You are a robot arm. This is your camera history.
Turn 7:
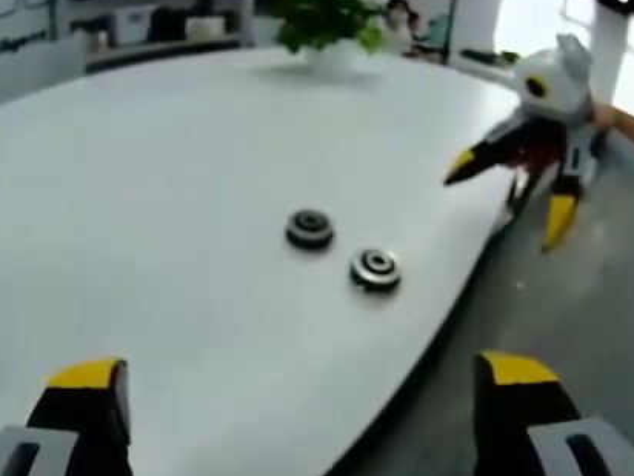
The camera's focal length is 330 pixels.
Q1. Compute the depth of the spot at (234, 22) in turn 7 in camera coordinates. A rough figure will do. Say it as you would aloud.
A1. two thousand five hundred twenty-four millimetres

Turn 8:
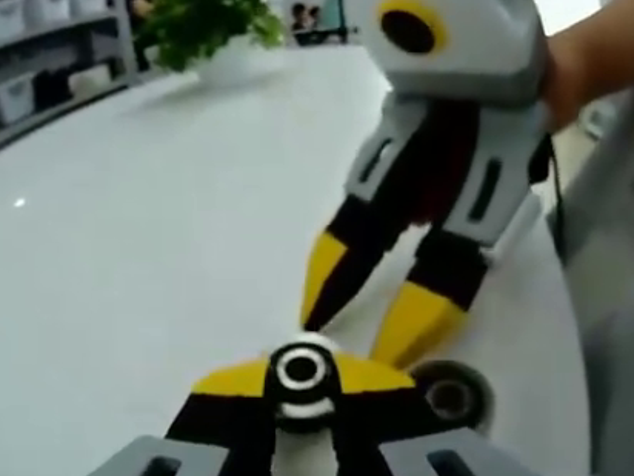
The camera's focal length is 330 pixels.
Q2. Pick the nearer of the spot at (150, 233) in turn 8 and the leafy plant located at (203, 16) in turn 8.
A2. the spot at (150, 233) in turn 8

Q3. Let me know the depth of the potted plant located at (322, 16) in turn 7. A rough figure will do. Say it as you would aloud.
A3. seven hundred thirty-two millimetres

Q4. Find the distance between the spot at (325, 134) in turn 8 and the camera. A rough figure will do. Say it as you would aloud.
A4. three hundred ninety-four millimetres

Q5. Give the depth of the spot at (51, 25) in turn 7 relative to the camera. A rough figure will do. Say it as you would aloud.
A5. one thousand three hundred sixty millimetres

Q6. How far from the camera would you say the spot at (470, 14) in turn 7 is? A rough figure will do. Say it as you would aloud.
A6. three thousand eight hundred eighteen millimetres

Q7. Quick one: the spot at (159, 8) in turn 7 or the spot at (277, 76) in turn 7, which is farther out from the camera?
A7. the spot at (159, 8) in turn 7

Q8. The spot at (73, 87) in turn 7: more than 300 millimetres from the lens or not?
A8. yes

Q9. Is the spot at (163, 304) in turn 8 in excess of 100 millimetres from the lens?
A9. yes

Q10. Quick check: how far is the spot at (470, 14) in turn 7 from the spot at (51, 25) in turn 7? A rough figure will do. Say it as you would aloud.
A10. five thousand three hundred sixty-eight millimetres

